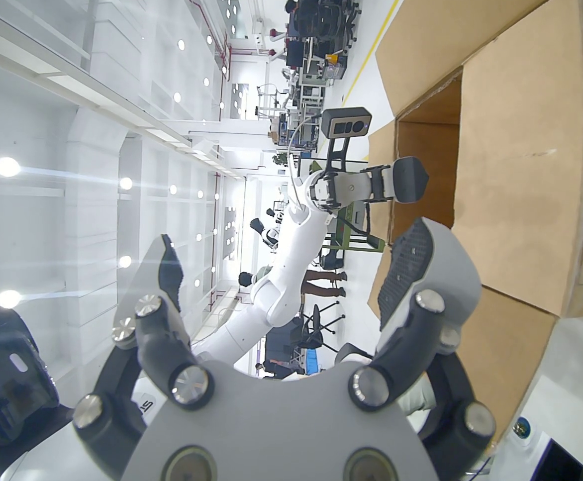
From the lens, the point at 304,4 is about 291 cm away.
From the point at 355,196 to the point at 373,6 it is 335 cm.
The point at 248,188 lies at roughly 610 cm from the camera.
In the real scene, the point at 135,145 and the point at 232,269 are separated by 361 cm, point to point.
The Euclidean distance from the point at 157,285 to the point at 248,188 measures 626 cm.
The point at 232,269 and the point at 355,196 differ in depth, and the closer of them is the point at 355,196.
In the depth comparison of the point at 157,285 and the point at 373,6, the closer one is the point at 157,285.
